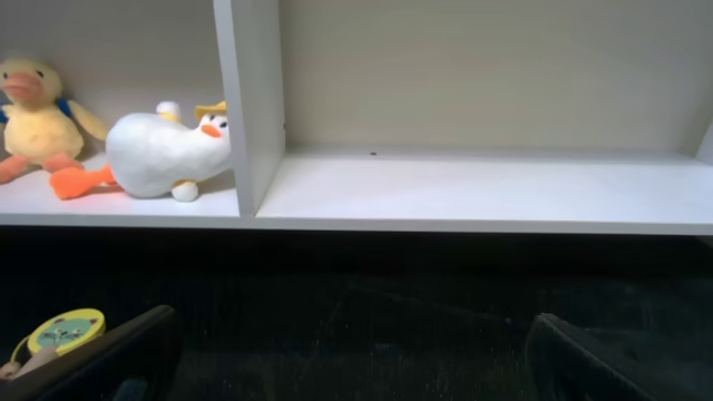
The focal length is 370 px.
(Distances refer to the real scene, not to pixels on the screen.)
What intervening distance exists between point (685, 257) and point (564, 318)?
182 mm

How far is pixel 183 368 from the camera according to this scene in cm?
28.1

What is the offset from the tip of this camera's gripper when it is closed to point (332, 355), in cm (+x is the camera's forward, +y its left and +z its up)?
(19.6, 2.0, -9.3)

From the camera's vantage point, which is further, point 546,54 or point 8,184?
point 546,54

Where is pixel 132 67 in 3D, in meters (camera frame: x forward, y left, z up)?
(0.432, 0.269, 0.164)

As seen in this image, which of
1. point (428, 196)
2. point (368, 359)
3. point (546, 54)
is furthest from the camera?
point (546, 54)

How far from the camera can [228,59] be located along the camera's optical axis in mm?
279

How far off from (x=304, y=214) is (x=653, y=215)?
12.54 inches

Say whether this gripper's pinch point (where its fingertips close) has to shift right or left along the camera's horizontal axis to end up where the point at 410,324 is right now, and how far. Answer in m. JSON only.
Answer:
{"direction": "right", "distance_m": 0.047}

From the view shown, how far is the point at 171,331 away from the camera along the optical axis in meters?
0.095

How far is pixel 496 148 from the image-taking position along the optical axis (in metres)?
0.478

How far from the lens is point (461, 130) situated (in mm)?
478

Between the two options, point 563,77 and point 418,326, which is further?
point 563,77

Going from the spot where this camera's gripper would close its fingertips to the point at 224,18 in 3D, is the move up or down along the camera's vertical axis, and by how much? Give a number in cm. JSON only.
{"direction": "up", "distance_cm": 16.9}

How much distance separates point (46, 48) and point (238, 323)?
0.404 meters

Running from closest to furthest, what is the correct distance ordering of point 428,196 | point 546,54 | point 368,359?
point 368,359
point 428,196
point 546,54

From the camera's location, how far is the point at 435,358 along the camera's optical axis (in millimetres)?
292

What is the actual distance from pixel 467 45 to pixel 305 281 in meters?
0.331

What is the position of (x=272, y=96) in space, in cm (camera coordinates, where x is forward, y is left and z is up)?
(39.8, 9.2, 11.8)

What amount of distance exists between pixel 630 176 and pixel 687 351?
0.194m

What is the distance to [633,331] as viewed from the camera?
0.309 m

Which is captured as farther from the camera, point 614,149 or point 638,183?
point 614,149

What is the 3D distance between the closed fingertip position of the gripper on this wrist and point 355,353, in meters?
0.219

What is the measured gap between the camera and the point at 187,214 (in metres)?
0.332

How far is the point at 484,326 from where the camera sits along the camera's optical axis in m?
0.319

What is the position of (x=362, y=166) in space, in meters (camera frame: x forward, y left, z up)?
(0.426, -0.007, 0.044)

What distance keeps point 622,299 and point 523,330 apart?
0.111 m
